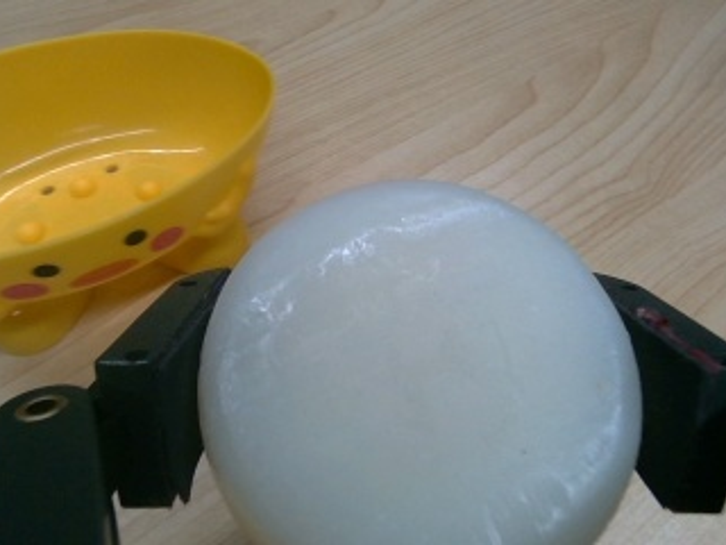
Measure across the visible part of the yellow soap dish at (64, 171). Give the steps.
Real size ≈ 8.9 cm
Opposite edges: (72, 37), (72, 328)
Size in the image = 328 − 37 = 291 px
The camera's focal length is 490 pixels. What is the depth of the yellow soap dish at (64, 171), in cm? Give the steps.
Depth = focal length × real size ÷ size in the image = 490 × 8.9 ÷ 291 = 15.0 cm
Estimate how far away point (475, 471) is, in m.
0.062
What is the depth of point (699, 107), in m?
0.233
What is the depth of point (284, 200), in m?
0.190
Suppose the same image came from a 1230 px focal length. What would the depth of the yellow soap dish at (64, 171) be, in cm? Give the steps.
Depth = focal length × real size ÷ size in the image = 1230 × 8.9 ÷ 291 = 37.6 cm
